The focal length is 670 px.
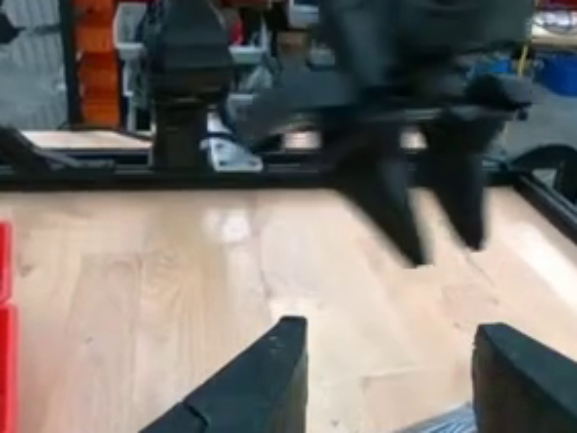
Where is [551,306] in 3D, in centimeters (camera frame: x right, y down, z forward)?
(20.6, 7.1, 51.2)

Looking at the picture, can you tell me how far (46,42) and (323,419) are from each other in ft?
8.658

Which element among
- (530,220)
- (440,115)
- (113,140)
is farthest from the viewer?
(113,140)

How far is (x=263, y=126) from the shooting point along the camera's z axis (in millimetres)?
297

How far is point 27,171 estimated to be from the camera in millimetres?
653

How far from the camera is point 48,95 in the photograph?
2.812 metres

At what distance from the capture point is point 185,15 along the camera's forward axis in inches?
23.87

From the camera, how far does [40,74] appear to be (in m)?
2.769

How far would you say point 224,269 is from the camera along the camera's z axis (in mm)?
541

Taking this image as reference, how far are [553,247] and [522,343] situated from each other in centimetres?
55.7

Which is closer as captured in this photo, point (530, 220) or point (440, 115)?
point (440, 115)

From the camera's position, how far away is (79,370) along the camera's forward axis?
41.8 centimetres

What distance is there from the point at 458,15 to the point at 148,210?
1.306 feet

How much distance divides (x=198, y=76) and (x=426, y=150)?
0.321 meters

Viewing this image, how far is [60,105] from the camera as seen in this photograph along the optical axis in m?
2.821

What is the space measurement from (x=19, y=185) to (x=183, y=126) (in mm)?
165

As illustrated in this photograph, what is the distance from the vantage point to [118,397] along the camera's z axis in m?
0.398

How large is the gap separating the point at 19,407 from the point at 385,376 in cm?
22.0

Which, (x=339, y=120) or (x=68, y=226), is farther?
(x=68, y=226)

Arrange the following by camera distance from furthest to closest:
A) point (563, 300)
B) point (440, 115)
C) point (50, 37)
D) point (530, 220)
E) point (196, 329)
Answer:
point (50, 37) → point (530, 220) → point (563, 300) → point (196, 329) → point (440, 115)

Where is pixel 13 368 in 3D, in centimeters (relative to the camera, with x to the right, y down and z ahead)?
(-13.4, 7.4, 33.0)

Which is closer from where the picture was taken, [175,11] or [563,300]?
[563,300]

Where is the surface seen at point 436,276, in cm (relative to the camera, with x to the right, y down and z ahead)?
(12.3, 4.9, 54.7)
